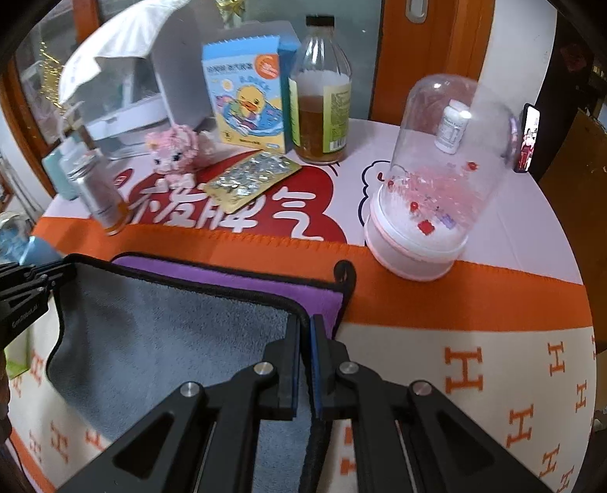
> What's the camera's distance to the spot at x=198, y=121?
Around 357 mm.
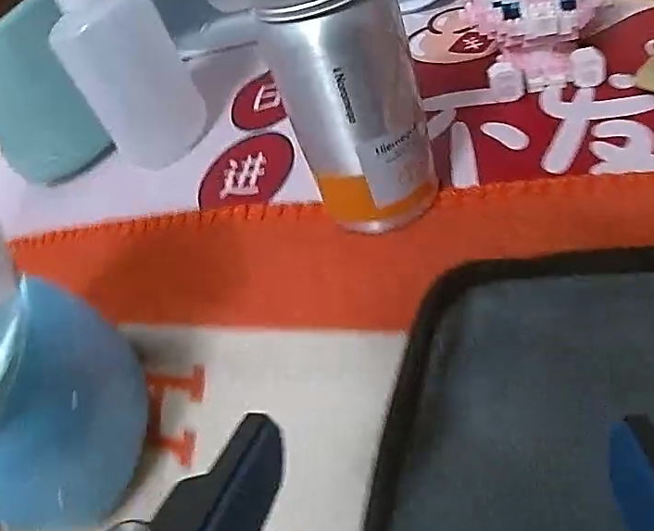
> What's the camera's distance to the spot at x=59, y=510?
Around 184 mm.
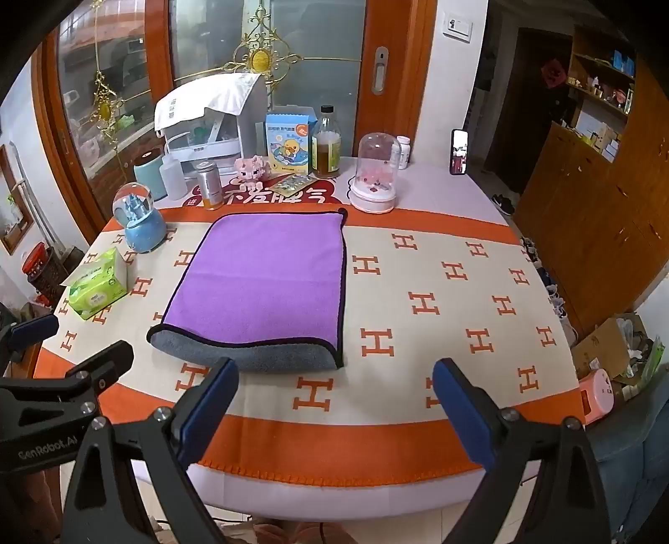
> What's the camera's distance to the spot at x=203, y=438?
Around 77 mm.
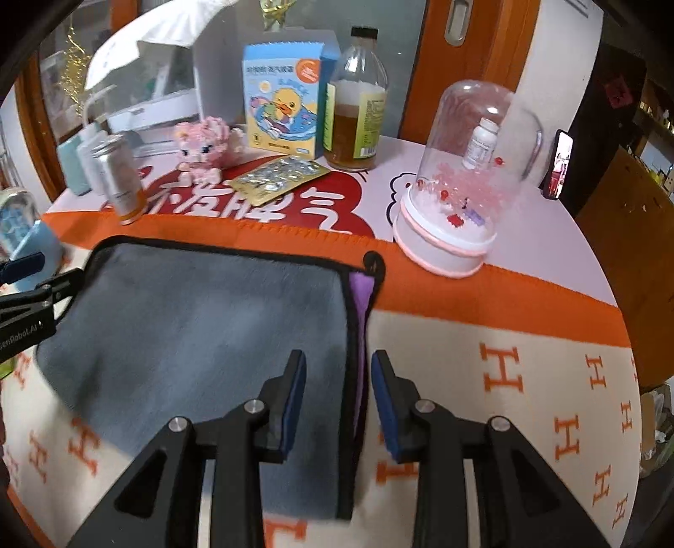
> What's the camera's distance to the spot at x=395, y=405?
Around 76 mm.
